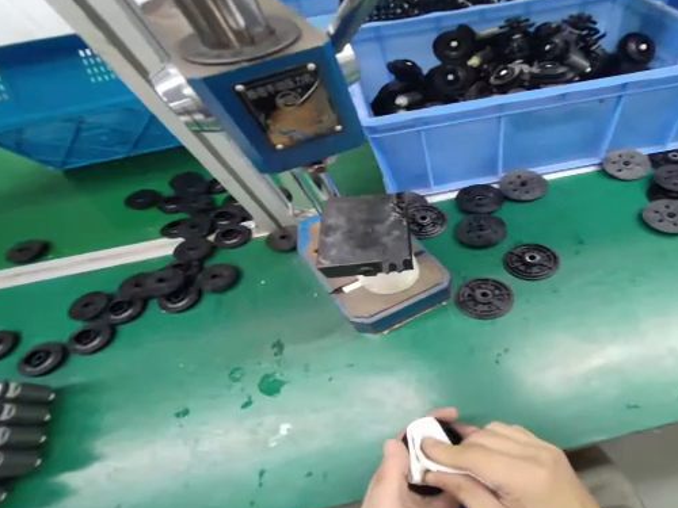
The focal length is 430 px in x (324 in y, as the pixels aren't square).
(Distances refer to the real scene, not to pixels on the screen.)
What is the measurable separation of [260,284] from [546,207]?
1.247 feet

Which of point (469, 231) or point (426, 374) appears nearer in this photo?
point (426, 374)

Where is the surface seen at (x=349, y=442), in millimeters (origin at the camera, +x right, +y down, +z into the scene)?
(14, 228, 417)

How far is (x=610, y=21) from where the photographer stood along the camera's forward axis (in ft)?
1.95

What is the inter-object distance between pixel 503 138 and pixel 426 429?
0.41m

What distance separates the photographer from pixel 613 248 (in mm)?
450

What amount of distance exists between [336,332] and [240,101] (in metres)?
0.35

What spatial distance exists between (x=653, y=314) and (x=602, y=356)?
8.5 centimetres

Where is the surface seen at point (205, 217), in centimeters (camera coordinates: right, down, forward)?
(-17.4, -6.8, 64.8)

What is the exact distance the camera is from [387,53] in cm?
66.6

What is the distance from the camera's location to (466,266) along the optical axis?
0.48 m

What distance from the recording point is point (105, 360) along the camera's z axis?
560 mm

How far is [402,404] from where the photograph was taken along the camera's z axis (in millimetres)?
420

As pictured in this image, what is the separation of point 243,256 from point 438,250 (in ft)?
0.83

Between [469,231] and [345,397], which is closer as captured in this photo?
[345,397]

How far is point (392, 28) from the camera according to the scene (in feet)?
2.12

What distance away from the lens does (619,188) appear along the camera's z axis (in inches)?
19.68

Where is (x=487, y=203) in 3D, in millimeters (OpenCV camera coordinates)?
(193, -87, 532)

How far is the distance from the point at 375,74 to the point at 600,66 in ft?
1.15

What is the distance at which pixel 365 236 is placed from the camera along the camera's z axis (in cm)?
35.9
